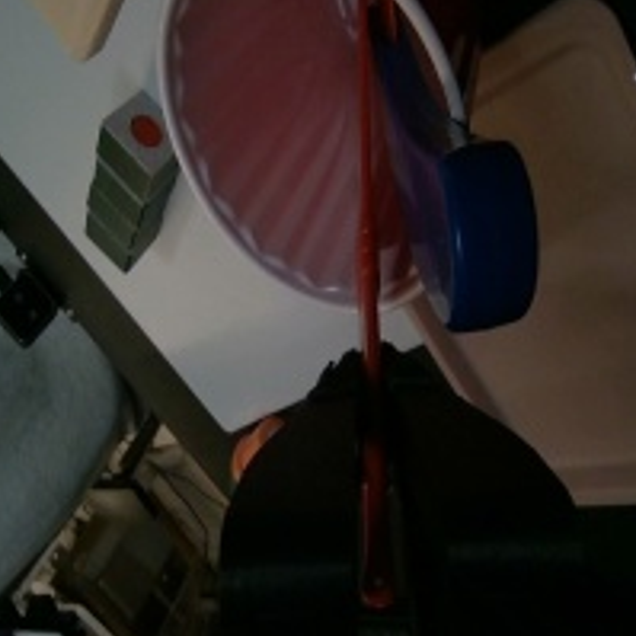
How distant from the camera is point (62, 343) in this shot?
797mm

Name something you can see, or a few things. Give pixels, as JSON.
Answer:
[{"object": "red knife", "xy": [369, 228]}, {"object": "blue knife", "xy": [471, 212]}]

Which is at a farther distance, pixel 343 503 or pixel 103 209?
pixel 103 209

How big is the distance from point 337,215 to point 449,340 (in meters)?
0.143

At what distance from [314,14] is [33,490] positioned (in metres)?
0.786

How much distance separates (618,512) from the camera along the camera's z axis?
31.6cm

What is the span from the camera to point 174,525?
8.853 feet

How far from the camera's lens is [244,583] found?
2.84 inches

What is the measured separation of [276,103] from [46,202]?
337 millimetres

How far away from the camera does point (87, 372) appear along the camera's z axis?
0.820 meters

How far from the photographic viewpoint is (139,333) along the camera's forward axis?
492 mm

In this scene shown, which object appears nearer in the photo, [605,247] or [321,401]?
[321,401]

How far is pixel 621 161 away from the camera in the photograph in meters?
0.209

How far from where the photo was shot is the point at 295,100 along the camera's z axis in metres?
0.199

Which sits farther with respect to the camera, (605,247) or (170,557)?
(170,557)

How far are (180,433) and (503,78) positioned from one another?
0.459 meters

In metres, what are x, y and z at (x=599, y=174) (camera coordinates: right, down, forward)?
(0.126, -0.048, 0.216)

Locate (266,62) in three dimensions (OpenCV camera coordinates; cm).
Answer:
(-1.9, -7.2, 18.9)
